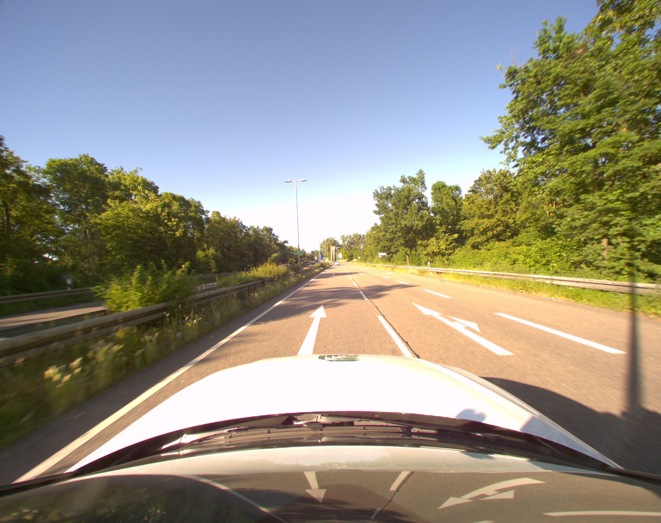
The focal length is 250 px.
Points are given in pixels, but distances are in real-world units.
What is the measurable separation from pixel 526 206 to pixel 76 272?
47.4 metres

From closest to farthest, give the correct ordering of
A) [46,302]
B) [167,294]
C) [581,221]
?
1. [167,294]
2. [581,221]
3. [46,302]

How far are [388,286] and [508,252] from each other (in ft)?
33.2

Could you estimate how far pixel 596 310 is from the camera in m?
6.95

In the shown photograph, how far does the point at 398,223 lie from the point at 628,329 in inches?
1038

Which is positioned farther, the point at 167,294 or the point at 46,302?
the point at 46,302

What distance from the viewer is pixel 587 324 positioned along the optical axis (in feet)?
18.3

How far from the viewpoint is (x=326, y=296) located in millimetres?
10848

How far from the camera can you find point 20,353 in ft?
9.33

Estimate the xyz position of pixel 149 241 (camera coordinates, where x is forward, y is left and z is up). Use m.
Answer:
(23.94, 17.93, 1.80)

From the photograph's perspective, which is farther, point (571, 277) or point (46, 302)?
point (46, 302)

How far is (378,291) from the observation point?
12.3 meters

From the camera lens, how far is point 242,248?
42.3 metres

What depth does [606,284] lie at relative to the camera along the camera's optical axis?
7.56 meters

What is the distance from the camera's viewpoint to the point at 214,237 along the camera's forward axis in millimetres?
41269

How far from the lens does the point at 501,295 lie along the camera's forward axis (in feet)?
33.2

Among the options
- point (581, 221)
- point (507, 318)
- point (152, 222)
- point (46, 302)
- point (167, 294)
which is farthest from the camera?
point (152, 222)

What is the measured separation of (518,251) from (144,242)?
104ft

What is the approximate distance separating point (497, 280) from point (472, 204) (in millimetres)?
27618

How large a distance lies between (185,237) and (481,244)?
40470 mm

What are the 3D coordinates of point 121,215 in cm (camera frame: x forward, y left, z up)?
(2309, 1995, 414)

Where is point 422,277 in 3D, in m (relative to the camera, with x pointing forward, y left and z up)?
(20.80, -7.39, -1.49)
